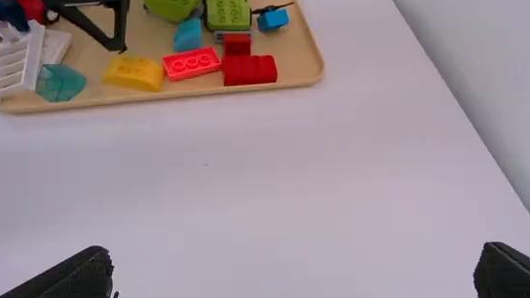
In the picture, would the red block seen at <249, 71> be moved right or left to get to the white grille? Left.
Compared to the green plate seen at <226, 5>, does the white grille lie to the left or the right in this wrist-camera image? Left.
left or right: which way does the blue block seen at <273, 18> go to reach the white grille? Left.
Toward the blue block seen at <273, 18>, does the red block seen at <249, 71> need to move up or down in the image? Up.
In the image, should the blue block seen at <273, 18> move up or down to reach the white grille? Down.
